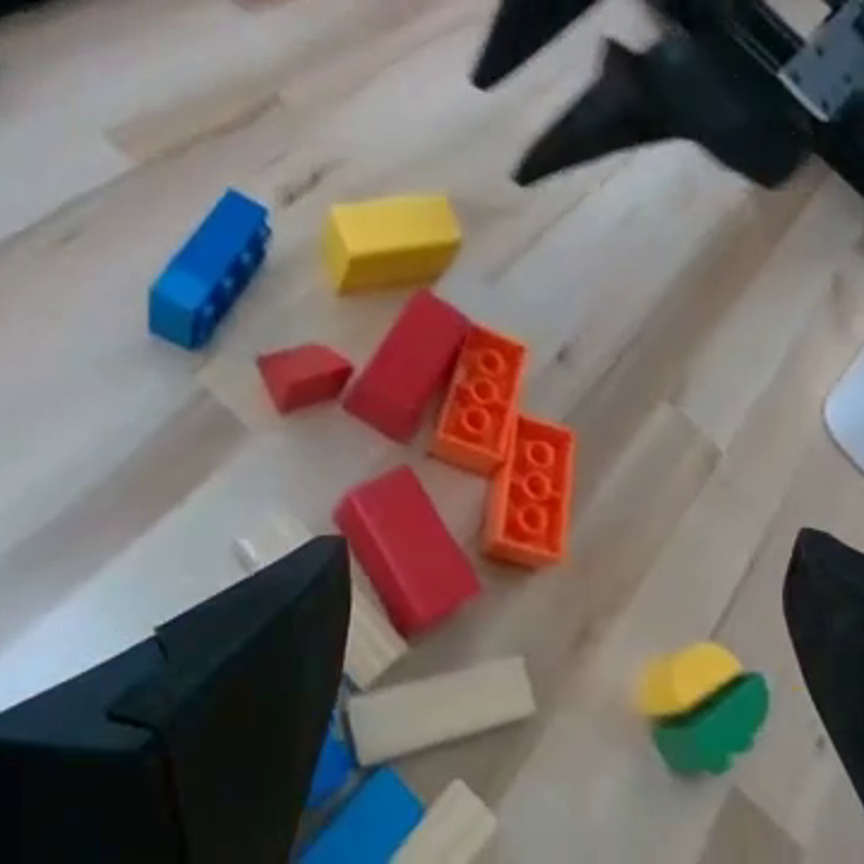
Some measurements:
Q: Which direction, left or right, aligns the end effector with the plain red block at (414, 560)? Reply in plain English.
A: Left!
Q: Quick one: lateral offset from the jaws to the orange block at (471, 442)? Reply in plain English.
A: 2.0cm left or so.
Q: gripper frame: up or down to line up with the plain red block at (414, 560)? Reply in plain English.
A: It's down in the gripper's frame.
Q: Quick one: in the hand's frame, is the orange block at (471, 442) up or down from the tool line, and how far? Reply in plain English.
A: Move 6.6cm down.
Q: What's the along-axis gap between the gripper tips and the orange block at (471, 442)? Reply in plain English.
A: 23.4cm in the pointing direction.
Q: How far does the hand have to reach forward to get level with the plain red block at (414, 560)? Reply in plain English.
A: Roughly 17.5cm ahead of the tips.
